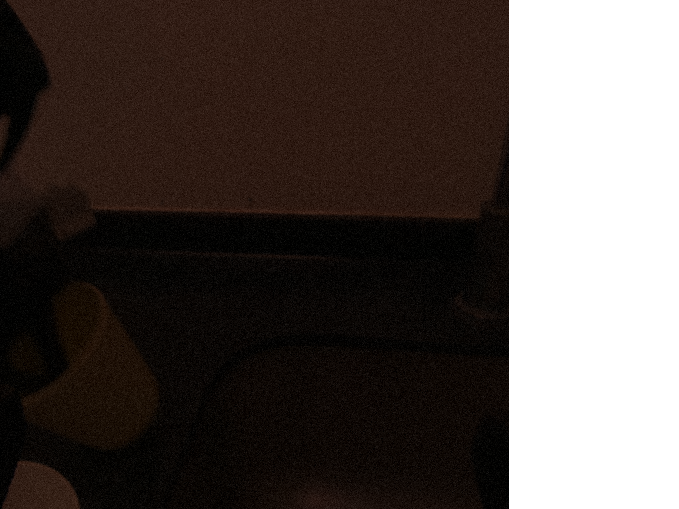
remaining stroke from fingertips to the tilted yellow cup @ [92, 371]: 11.4 cm.
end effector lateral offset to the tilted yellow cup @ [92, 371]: 8.5 cm to the left.
